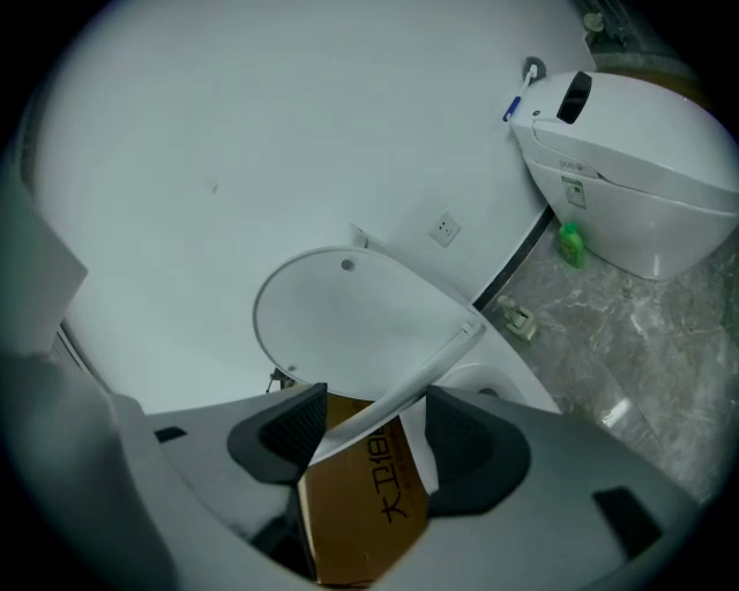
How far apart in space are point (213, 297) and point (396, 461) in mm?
761

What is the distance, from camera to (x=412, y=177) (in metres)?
0.391

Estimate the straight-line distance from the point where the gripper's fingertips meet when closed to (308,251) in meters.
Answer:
0.194

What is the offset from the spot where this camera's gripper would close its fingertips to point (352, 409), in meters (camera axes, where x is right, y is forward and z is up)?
(-0.054, 0.397, -0.300)

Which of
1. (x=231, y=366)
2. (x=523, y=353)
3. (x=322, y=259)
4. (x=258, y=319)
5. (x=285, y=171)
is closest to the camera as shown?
(x=322, y=259)

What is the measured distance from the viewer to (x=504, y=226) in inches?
20.53

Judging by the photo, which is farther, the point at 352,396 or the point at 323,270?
the point at 352,396

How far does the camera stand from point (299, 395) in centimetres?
7.7

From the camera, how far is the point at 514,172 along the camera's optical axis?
409mm

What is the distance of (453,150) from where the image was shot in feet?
1.172

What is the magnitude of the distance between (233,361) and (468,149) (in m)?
1.114

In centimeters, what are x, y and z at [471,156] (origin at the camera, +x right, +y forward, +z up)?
(28.2, 37.1, 40.3)

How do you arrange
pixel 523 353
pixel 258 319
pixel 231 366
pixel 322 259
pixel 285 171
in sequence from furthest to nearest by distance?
pixel 231 366 > pixel 523 353 > pixel 285 171 > pixel 258 319 > pixel 322 259

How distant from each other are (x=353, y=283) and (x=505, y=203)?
612 millimetres

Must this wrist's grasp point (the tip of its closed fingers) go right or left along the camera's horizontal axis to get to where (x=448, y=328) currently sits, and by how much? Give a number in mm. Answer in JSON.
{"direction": "right", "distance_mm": 168}

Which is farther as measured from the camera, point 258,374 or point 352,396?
point 258,374

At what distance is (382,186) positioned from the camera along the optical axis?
39.0cm

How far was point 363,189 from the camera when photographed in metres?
0.385

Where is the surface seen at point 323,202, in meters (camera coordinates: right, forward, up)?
(-0.115, 0.382, 0.232)

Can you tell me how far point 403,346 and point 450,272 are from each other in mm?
370

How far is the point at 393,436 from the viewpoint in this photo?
48.0 centimetres

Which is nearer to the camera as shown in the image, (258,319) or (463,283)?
(258,319)

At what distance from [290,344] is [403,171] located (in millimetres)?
477

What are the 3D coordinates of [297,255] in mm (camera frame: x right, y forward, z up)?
(-106, 235, 62)

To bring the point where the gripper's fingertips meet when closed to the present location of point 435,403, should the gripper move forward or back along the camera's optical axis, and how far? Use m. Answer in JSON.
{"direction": "back", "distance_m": 0.027}

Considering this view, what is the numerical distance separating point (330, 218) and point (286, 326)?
0.914 feet

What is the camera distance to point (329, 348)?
33.1cm
